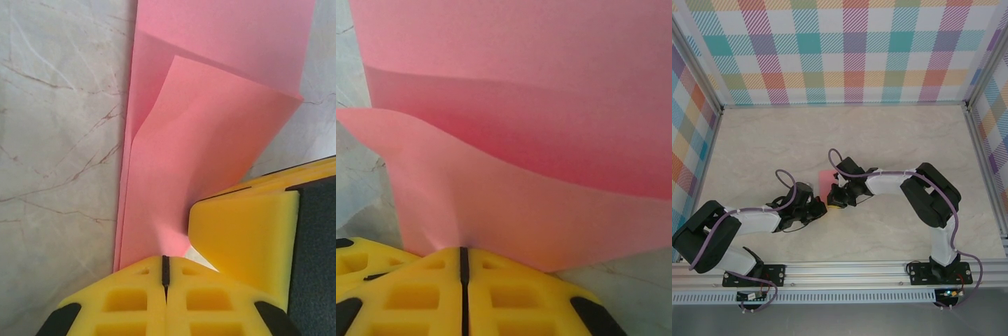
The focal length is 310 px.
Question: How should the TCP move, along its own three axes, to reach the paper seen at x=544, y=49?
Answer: Move the gripper 1.3 centimeters right, 6.3 centimeters up and 1.1 centimeters back.

